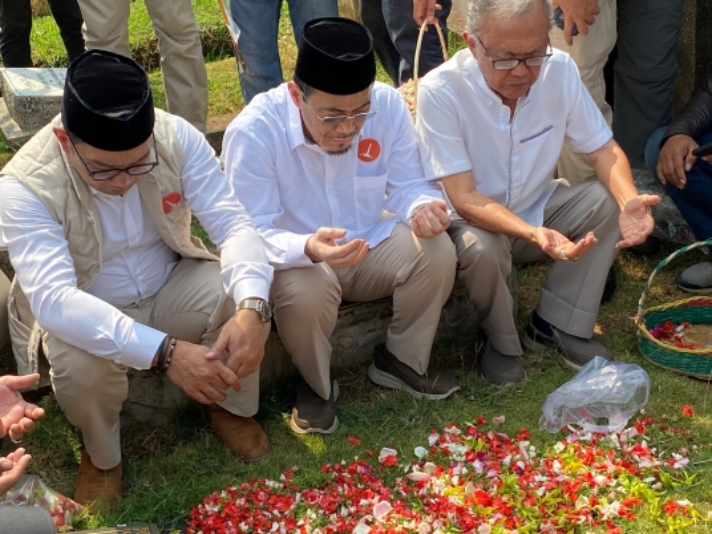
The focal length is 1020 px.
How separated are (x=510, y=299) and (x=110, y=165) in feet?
5.79

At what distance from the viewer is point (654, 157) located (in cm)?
528

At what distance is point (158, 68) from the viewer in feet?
28.2

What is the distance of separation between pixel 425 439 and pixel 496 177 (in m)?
1.20

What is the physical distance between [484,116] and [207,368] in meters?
1.66

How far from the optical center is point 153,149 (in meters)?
3.63

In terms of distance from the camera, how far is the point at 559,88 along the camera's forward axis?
14.2 feet

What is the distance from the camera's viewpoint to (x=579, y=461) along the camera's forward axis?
3.69 meters

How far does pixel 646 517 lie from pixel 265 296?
152cm

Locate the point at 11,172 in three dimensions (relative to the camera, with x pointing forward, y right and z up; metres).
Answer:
(3.59, -1.22, 0.34)

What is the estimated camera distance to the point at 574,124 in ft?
14.5

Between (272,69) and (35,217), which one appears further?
(272,69)

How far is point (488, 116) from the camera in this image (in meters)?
4.28

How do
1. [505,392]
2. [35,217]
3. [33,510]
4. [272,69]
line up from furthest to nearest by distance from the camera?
[272,69] → [505,392] → [35,217] → [33,510]

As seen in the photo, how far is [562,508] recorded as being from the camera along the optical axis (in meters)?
3.47

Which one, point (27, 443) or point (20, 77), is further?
point (20, 77)

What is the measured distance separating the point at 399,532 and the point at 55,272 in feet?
4.78

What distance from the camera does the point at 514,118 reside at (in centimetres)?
430

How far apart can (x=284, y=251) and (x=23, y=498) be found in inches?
50.3

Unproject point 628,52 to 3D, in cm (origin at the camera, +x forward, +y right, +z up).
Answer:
(541, 145, 114)

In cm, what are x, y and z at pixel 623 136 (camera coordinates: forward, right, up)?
(565, 149, 73)

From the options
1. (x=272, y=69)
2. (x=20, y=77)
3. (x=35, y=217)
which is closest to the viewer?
(x=35, y=217)
